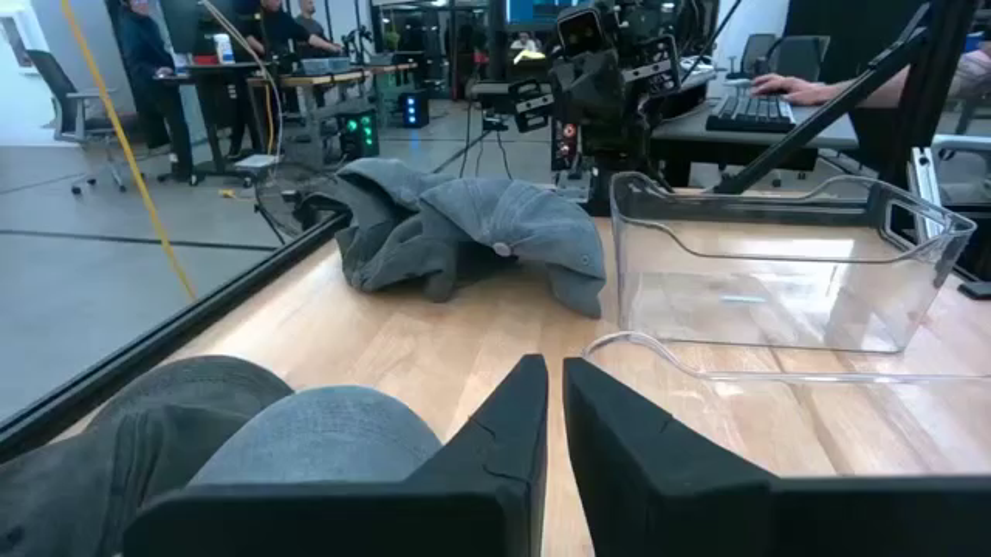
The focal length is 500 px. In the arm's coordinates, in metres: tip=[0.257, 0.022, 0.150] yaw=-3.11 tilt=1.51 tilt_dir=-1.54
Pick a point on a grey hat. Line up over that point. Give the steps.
Grey hat: pixel (310, 441)
Going straight down, the gripper lands: below the image
Offset right in the image ≈ -0.099 m
Offset up in the image ≈ 0.090 m
Image right, in the arm's axes = (cos(yaw), sin(yaw)) = (cos(-3.11), sin(-3.11)) = (-1.000, -0.032)
Image up, in the arm's axes = (-sin(yaw), cos(yaw)) = (0.032, -1.000)
Move = offset right × image right + offset up × image up = -0.099 × (-1.000, -0.032) + 0.090 × (0.032, -1.000) = (0.102, -0.087) m
Goal = tip + move = (0.257, 0.022) + (0.102, -0.087) = (0.359, -0.065) m
Distance to move = √(0.102² + (-0.087)²) = 0.134 m
Lined up before the move (within 0.02 m)? 0.134 ≥ 0.02, so no
